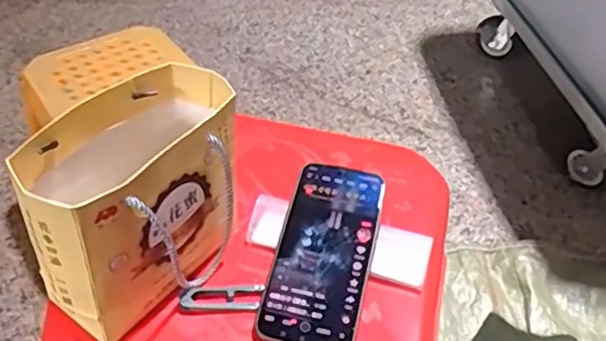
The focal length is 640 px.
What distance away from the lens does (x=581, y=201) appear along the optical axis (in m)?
1.254

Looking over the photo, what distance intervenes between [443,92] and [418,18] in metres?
0.306

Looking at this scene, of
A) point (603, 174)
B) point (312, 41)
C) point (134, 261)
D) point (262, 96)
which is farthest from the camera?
point (312, 41)

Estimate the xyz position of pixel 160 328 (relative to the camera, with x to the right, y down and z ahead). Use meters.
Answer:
(-0.108, 0.120, 0.484)

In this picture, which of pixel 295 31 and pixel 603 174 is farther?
pixel 295 31

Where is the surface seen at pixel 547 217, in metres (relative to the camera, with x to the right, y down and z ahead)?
(0.459, 0.087, 1.226)

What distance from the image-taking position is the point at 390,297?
1.690ft

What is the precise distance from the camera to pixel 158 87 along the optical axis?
48.6 centimetres

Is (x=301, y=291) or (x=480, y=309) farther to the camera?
(x=480, y=309)

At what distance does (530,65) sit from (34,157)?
4.357 feet

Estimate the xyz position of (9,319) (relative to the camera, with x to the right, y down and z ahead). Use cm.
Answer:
(-46.9, 23.8, 101.0)

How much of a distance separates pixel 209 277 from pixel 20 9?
4.609 ft

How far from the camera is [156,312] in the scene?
493 millimetres

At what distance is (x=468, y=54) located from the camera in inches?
61.06

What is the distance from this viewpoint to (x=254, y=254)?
1.786 ft

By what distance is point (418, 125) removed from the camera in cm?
139.0

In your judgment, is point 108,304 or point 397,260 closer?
point 108,304

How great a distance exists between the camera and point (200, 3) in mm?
1684

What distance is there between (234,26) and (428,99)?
1.735ft

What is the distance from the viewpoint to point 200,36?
5.216 ft

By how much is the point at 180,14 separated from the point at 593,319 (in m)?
1.161

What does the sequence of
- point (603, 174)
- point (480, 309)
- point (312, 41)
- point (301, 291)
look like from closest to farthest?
point (301, 291), point (480, 309), point (603, 174), point (312, 41)

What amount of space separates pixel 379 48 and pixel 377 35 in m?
0.060
